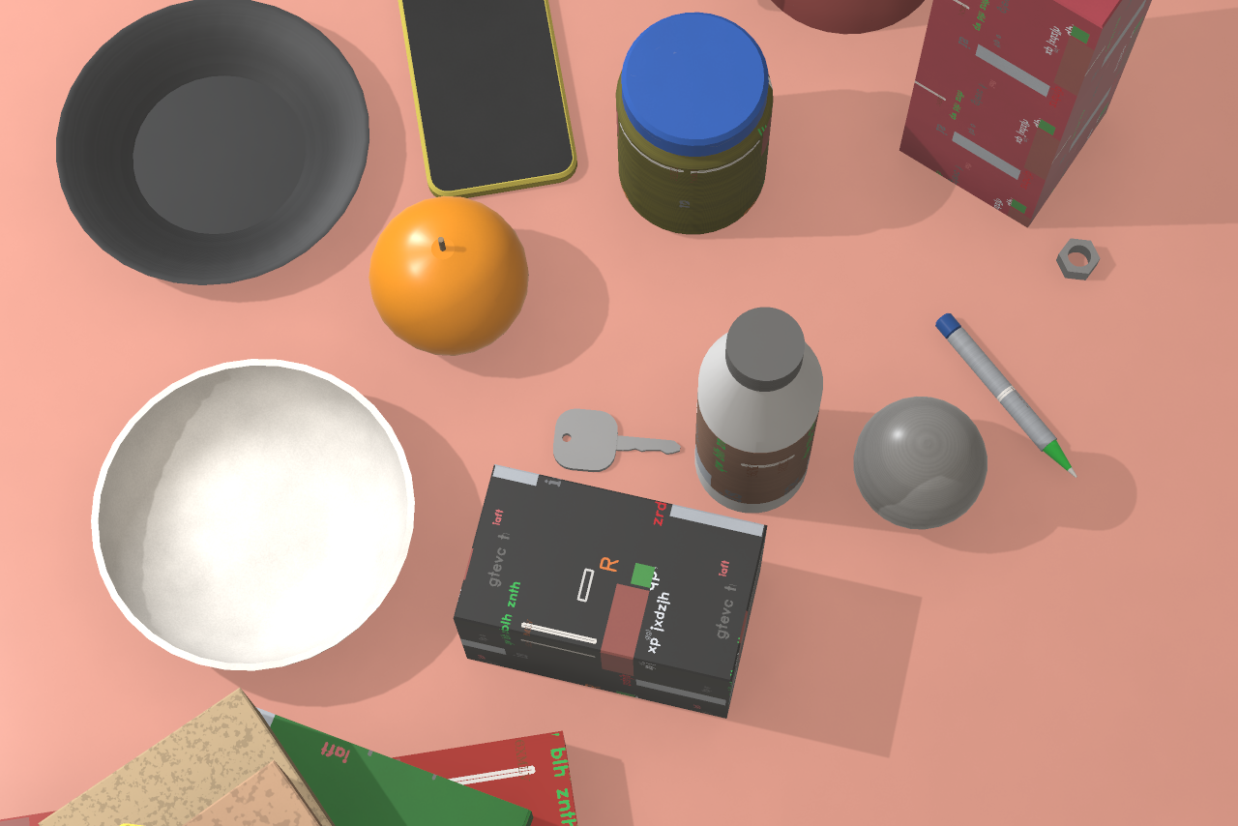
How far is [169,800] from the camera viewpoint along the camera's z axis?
0.923m

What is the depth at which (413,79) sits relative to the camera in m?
1.119

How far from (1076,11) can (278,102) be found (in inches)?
15.30

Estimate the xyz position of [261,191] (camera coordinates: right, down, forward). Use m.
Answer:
(-0.163, -0.101, 1.107)

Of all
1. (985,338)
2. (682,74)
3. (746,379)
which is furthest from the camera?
(985,338)

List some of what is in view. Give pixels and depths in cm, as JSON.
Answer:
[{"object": "box", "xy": [609, 590], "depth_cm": 97.3}, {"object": "ball", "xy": [920, 462], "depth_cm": 100.8}]

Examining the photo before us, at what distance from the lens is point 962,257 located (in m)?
1.096

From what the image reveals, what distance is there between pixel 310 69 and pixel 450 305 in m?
0.156

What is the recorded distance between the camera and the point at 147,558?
1.045 meters

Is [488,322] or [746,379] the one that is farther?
[488,322]

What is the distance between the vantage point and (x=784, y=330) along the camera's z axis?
3.044ft

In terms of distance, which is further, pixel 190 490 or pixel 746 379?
pixel 190 490

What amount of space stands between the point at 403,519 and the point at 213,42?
0.833ft

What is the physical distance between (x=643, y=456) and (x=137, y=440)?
21.9cm

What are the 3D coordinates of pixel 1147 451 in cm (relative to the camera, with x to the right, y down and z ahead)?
(23.2, 1.7, 106.6)

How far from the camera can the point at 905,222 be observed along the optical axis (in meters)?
1.102

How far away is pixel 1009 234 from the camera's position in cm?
109.9

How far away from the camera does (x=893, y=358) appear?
3.549 feet
